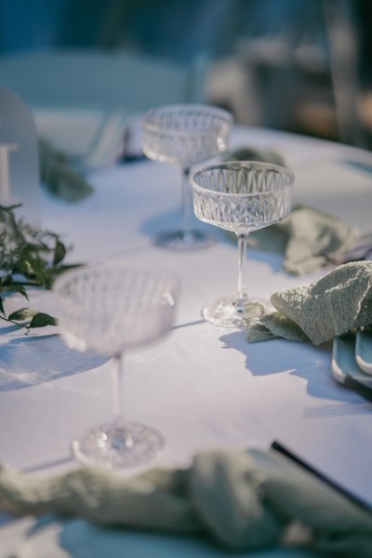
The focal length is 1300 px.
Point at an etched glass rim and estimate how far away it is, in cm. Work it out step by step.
Position in the image: (124, 270)
Edges: (58, 277), (179, 287)
Apparent span = sqrt((179 - 58)**2 + (287 - 277)**2) = 121 px
Physical span ~ 10.2 cm
Distance from the camera = focal length * physical span / apparent span = 1300 * 10.2 / 121 = 109.6 cm
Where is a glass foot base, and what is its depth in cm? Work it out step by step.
Position in the image: (118, 445)
Edges: (73, 449), (163, 442)
Apparent span = sqrt((163 - 73)**2 + (449 - 442)**2) = 90 px
Physical span ~ 7.4 cm
Distance from the camera = focal length * physical span / apparent span = 1300 * 7.4 / 90 = 106.9 cm
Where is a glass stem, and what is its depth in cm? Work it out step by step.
Position in the image: (118, 389)
Edges: (118, 354), (119, 425)
Apparent span = sqrt((119 - 118)**2 + (425 - 354)**2) = 71 px
Physical span ~ 5.7 cm
Distance from the camera = focal length * physical span / apparent span = 1300 * 5.7 / 71 = 104.4 cm
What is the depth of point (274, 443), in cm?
105.0
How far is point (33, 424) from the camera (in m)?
1.095
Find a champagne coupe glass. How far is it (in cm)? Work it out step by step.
Position in the image: (112, 332)
Edges: (114, 263), (118, 466)
Apparent span = sqrt((118 - 114)**2 + (466 - 263)**2) = 203 px
Physical span ~ 16.5 cm
Distance from the camera = focal length * physical span / apparent span = 1300 * 16.5 / 203 = 105.7 cm
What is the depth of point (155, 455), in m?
1.044
